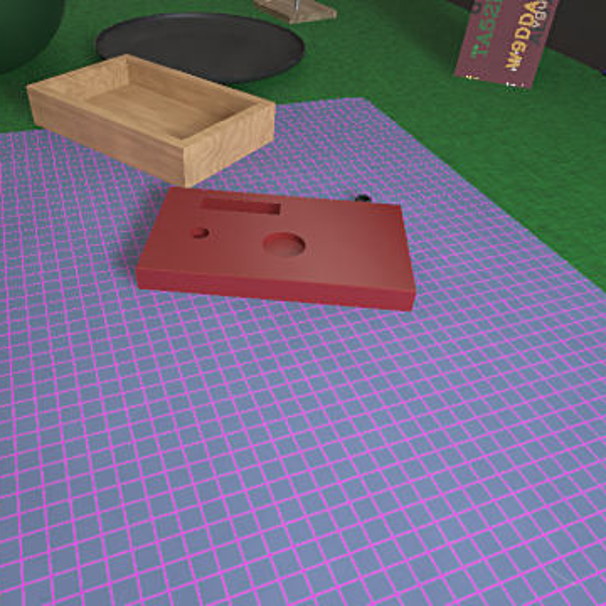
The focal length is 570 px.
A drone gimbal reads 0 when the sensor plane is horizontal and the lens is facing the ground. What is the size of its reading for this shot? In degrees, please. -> 49°
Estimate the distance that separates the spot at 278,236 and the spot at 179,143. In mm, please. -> 99 millimetres
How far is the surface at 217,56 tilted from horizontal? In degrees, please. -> 0°
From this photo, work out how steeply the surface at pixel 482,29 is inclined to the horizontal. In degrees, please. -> 65°
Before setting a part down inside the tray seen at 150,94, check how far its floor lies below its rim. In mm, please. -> 20 millimetres
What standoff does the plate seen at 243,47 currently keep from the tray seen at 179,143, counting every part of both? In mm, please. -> 9 millimetres
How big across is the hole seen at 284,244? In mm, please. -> 24 millimetres
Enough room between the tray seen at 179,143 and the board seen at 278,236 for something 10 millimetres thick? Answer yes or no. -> yes
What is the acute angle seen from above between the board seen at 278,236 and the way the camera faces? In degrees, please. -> 88°
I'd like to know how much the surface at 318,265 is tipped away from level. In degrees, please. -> 0°
